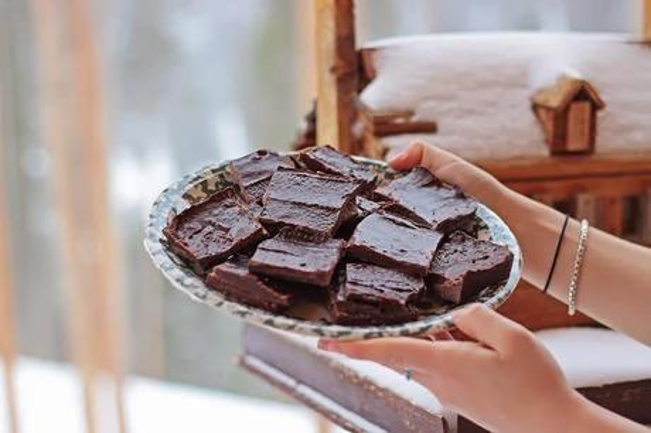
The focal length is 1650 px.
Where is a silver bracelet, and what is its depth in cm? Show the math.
Position in the image: (576, 268)
Edge pixels: (569, 314), (585, 220)
Span in the image = √((585 − 569)² + (314 − 220)²) = 95 px
Physical span ≈ 7.3 cm
Distance from the camera = focal length × physical span ÷ span in the image = 1650 × 7.3 ÷ 95 = 126.8 cm
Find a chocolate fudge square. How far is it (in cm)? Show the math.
Position in the image: (309, 201)
Edge pixels: (265, 203), (354, 198)
Span in the image = √((354 − 265)² + (203 − 198)²) = 89 px
Physical span ≈ 6.1 cm
Distance from the camera = focal length × physical span ÷ span in the image = 1650 × 6.1 ÷ 89 = 113.1 cm
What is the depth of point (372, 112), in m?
1.361
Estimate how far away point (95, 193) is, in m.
1.759
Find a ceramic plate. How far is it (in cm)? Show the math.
Position in the image: (306, 327)
Edge pixels: (145, 239), (504, 299)
Span in the image = √((504 − 145)² + (299 − 239)²) = 364 px
Physical span ≈ 24.3 cm
Distance from the camera = focal length × physical span ÷ span in the image = 1650 × 24.3 ÷ 364 = 110.2 cm
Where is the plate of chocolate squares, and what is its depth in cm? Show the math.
Position in the image: (331, 245)
Edge pixels: (147, 225), (521, 265)
Span in the image = √((521 − 147)² + (265 − 225)²) = 376 px
Physical span ≈ 25.2 cm
Distance from the camera = focal length × physical span ÷ span in the image = 1650 × 25.2 ÷ 376 = 110.6 cm
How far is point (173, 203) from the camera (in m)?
1.157
